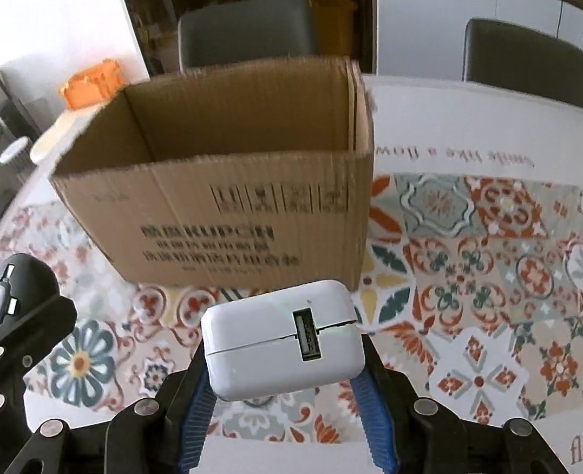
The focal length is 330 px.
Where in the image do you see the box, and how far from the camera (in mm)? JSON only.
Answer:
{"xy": [227, 201], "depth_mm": 206}

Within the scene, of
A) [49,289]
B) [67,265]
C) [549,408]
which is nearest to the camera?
[49,289]

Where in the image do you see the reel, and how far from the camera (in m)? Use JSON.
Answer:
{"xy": [10, 290], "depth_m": 0.102}

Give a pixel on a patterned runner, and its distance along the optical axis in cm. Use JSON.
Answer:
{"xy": [524, 265], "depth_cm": 28.5}

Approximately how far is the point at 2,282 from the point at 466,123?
56.8 centimetres

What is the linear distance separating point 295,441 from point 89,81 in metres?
1.614

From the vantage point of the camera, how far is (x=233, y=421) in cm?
22.7

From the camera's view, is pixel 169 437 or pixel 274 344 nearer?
pixel 169 437

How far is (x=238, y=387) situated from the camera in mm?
76

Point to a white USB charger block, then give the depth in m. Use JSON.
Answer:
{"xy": [282, 338], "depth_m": 0.082}

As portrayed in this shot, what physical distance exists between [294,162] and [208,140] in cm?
19.5

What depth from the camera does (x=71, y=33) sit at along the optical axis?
1189 mm

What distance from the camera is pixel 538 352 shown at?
0.227 m

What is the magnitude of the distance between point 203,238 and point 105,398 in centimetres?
17.5

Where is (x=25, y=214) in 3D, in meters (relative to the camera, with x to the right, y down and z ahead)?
(-0.447, -0.046, 0.432)

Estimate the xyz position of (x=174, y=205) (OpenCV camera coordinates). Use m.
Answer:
(-0.078, -0.022, 0.214)

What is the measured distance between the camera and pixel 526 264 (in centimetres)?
28.6

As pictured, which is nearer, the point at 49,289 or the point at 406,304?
the point at 49,289

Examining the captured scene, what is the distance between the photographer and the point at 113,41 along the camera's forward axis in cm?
126.1

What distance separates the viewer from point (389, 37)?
34.41 inches

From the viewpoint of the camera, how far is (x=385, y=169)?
39.1 centimetres

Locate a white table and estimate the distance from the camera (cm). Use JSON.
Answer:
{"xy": [470, 130], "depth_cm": 44.0}
